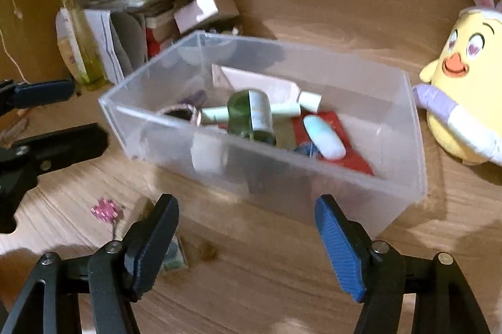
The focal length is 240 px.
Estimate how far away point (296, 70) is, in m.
0.262
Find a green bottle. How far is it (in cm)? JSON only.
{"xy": [250, 121], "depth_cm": 20.1}
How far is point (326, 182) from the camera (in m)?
0.133
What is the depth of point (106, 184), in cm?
21.7
